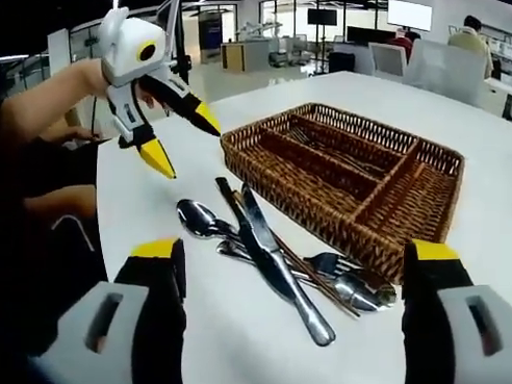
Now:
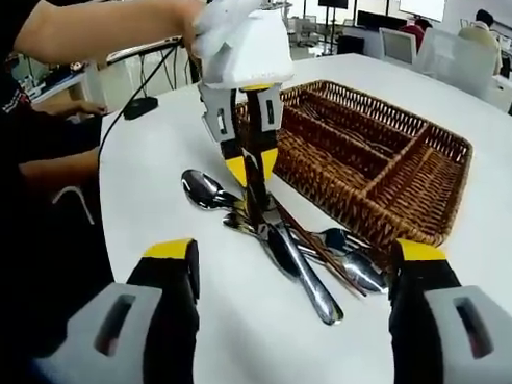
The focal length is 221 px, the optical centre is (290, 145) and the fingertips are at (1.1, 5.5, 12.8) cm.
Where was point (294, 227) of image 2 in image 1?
[287, 253]
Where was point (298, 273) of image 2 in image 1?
[292, 296]
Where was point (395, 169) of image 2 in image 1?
[386, 189]
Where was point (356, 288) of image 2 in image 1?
[350, 309]
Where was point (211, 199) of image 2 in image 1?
[206, 227]
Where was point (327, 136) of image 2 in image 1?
[316, 161]
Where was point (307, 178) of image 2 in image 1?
[297, 204]
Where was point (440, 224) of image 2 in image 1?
[434, 240]
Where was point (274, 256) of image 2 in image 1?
[268, 280]
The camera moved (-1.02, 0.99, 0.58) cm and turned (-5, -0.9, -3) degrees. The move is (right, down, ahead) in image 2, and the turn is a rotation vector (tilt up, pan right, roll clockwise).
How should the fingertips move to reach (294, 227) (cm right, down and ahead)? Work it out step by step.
In image 1: (287, 253)
Lens distortion: small
Without the rotation = (287, 253) rotated by (5, 0.9, 3) degrees = (286, 230)
Disparity in x = 286 - 294 = -8 px, too small to triangulate
Depth: about 22.1 cm
Right of the camera: about 0.5 cm
Down from the camera: about 8.7 cm
From the fingertips = (right, down, depth) - fingertips = (0.5, 8.7, 22.1) - (1.1, 5.5, 12.8) = (-0.6, 3.2, 9.3) cm
Would closing now pinch that exact spot? no
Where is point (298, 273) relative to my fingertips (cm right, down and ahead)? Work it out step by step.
In image 1: (292, 296)
Lens distortion: too large to triangulate
Depth: about 17.4 cm
Right of the camera: about 0.7 cm
Down from the camera: about 11.5 cm
From the fingertips = (right, down, depth) - fingertips = (0.7, 11.5, 17.4) - (1.1, 5.5, 12.8) = (-0.4, 6.0, 4.6) cm
Would closing now pinch that exact spot? no
